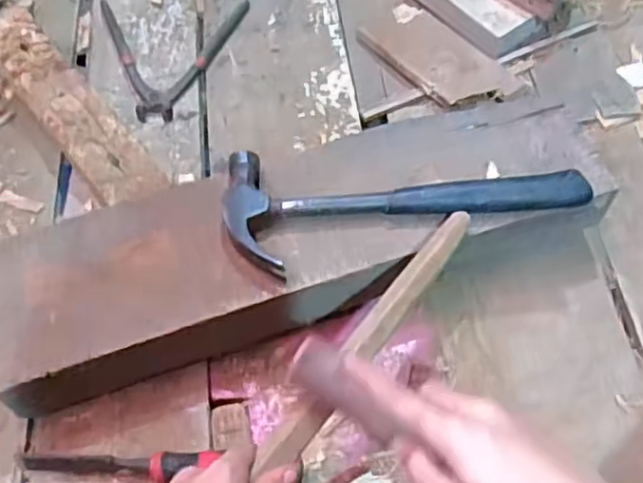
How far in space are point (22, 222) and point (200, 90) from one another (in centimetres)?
25.3

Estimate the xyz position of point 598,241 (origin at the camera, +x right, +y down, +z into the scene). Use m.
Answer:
(0.286, 0.000, 0.694)

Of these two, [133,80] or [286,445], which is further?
[133,80]

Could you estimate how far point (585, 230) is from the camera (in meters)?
0.696

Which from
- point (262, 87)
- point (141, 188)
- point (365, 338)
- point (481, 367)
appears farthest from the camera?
point (262, 87)

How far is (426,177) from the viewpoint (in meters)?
0.643

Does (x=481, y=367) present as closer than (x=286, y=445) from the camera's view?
No

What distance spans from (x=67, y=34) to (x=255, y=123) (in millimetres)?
305

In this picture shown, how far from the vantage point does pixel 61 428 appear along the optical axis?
614mm

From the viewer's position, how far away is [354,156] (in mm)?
661

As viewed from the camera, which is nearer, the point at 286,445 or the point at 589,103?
the point at 286,445

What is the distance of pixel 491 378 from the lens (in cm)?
62.8

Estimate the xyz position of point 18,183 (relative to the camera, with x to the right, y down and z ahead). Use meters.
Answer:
(-0.336, -0.065, 0.757)

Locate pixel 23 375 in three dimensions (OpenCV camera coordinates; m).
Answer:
(-0.238, 0.107, 0.548)

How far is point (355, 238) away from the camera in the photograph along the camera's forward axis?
60.3 centimetres

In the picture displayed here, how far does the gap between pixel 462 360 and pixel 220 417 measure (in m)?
0.228

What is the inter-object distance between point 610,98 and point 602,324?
0.289m

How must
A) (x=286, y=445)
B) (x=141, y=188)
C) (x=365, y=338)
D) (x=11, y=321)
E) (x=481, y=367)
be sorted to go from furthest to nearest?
(x=141, y=188)
(x=481, y=367)
(x=11, y=321)
(x=365, y=338)
(x=286, y=445)

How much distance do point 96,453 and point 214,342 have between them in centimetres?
13.8

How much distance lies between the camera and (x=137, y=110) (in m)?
0.784

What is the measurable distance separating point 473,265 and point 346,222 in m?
0.151

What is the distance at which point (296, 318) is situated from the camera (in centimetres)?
65.4

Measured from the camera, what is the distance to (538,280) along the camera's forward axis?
676 mm
